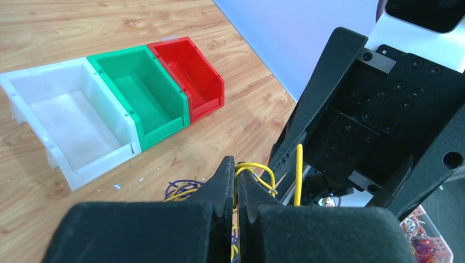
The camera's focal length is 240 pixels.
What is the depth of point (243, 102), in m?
0.686
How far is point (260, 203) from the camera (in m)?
0.080
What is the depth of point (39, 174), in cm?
35.6
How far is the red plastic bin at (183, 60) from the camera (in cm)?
53.9
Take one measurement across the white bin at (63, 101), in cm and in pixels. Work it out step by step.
True span ≈ 18.5 cm
Edges: (35, 67), (111, 169)
Span in the image = √((111 - 35)² + (169 - 67)²) = 127 px
